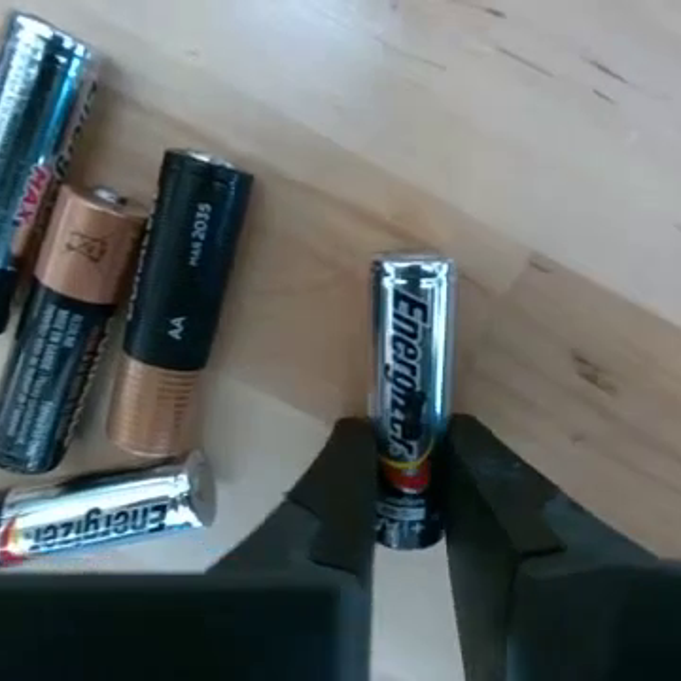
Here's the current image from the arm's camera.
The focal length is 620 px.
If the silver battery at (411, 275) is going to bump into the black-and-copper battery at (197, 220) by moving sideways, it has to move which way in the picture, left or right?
left
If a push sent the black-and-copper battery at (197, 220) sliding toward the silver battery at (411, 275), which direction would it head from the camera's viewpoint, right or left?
right
